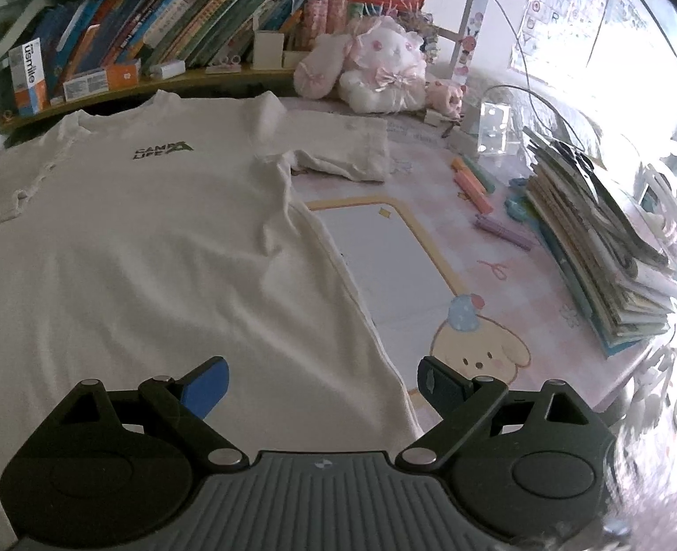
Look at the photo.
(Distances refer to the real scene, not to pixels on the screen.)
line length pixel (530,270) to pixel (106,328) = 395 millimeters
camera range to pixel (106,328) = 189 millimeters
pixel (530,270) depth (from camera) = 315 millimeters
